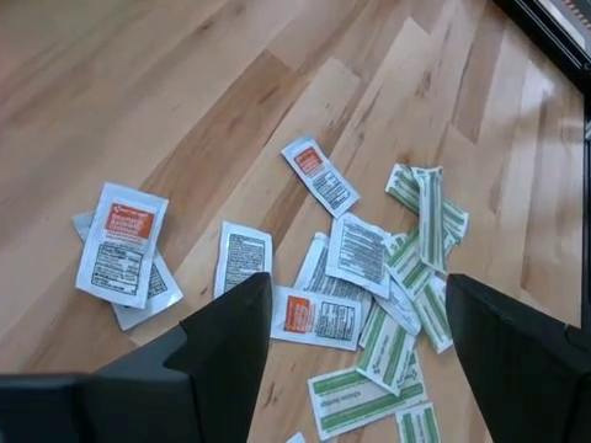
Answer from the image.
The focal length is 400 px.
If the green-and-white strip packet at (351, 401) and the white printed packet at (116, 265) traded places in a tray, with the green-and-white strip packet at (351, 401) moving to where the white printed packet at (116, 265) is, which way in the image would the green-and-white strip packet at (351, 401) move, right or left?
Left

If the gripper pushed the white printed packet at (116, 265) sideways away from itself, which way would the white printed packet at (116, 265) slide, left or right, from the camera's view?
Left

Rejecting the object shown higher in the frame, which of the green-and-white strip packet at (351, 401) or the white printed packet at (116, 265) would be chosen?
The green-and-white strip packet

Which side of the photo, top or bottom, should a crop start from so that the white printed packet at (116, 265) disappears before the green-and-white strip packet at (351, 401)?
Top

